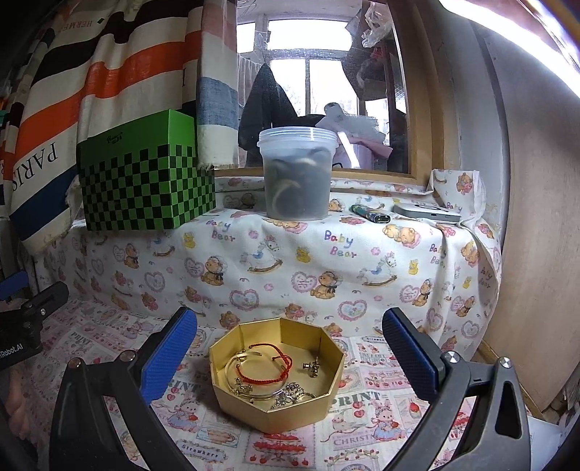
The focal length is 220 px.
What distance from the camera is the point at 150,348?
0.214 feet

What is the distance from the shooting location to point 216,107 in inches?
8.85

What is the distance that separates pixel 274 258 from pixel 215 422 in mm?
179

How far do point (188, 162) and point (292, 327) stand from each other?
22.9 cm

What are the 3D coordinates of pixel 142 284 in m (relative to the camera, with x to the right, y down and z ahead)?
(-0.211, 0.058, 0.264)

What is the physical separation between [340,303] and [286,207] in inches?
5.08

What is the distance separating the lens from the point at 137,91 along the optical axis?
0.244 metres

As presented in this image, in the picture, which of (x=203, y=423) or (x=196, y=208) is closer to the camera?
(x=203, y=423)

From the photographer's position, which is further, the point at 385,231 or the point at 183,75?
the point at 183,75

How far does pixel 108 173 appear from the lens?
0.641ft

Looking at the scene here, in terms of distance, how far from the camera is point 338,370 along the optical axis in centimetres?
16.2

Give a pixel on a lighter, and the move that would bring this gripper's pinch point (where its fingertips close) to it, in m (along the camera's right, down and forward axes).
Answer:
(369,214), offset (0.095, -0.073, 0.125)

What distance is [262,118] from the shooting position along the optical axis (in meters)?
0.496

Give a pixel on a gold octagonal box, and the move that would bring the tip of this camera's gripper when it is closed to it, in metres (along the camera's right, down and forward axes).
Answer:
(290, 413), offset (-0.001, 0.086, -0.002)

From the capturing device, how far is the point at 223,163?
0.259 metres

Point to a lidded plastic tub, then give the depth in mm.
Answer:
[297, 174], 231 mm

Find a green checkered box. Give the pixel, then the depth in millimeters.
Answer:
(145, 181), 199 millimeters

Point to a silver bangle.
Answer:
(235, 365)

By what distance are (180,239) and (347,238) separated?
18.8 centimetres

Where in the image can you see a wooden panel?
[536, 253]

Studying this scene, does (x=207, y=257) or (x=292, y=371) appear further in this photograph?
(x=207, y=257)

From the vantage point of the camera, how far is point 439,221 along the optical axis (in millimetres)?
251

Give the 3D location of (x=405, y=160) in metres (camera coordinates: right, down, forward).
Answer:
(0.228, -0.166, 0.377)
